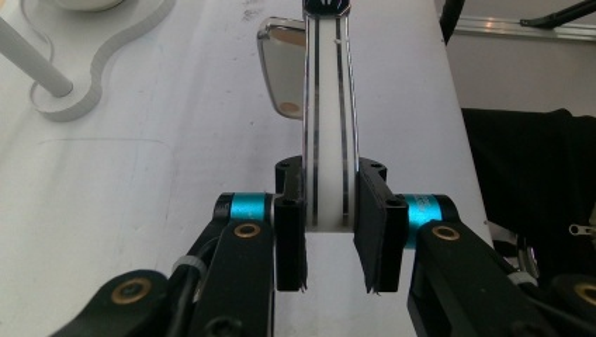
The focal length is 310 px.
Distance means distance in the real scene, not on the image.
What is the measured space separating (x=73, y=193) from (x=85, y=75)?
118 millimetres

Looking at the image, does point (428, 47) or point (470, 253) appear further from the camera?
point (428, 47)

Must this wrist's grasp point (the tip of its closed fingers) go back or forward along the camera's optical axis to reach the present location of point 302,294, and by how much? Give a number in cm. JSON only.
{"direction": "forward", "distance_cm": 11.4}

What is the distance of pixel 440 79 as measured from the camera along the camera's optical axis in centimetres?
30.7

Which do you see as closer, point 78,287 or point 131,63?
point 78,287

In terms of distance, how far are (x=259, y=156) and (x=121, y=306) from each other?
0.737ft

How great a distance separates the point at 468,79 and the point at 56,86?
111.1 centimetres

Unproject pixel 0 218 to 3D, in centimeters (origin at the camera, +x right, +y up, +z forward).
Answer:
(-24.7, -4.1, 25.1)

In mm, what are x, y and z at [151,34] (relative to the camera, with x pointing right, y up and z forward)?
(-161, 147, 332)

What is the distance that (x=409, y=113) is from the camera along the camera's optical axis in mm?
291

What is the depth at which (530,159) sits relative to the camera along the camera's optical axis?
37.9 centimetres

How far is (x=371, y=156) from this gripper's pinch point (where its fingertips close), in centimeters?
16.9

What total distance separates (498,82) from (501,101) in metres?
0.079

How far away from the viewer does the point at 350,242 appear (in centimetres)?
24.2

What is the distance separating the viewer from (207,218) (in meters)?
0.250

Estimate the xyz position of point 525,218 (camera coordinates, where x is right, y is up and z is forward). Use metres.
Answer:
(0.287, -0.063, 0.383)

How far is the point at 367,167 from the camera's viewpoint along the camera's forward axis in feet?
0.288

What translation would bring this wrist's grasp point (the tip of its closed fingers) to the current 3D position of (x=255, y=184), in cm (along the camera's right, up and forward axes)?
(-4.6, -0.6, 14.8)

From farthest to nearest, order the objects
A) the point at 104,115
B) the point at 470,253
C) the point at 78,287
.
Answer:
1. the point at 104,115
2. the point at 78,287
3. the point at 470,253

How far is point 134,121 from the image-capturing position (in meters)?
0.288

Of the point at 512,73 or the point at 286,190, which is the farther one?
the point at 512,73

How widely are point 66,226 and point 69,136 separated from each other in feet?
0.286

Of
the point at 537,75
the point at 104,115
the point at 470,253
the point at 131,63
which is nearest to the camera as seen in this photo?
the point at 470,253

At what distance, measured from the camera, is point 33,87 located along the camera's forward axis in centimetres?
28.7

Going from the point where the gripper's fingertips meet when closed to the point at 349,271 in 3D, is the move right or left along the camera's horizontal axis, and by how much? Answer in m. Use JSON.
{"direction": "right", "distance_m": 0.030}

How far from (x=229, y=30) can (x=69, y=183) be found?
21.8 centimetres

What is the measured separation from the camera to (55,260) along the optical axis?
23.8 cm
